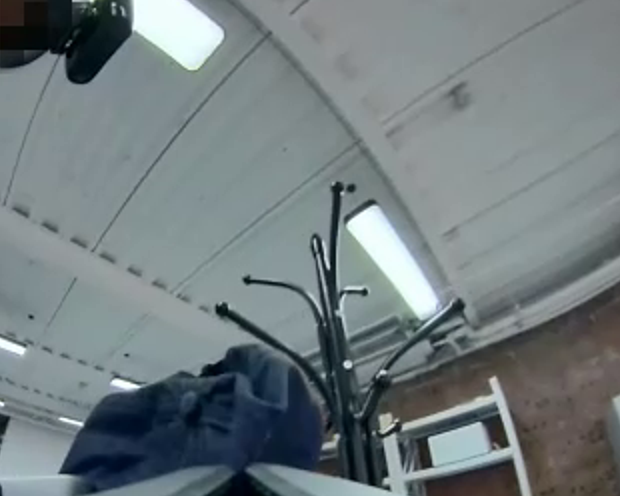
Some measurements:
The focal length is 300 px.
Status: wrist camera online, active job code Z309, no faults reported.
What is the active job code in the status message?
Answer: The active job code is Z309.
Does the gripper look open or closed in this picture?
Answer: It's hard to be sure, but the two pale pieces at the bottom edge, which may be the gripper's fingers, nearly meet at the middle, so it looks closed or almost closed.
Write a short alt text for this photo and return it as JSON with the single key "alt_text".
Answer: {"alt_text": "Low, tilted view of a dark coat stand and a bundle of dark blue fabric beneath a pale ceiling, with a white shelf against a brick wall"}
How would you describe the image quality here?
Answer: The picture is somewhat soft and grainy, and the bright lights are washed out to white.
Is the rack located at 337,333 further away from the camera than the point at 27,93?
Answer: nope
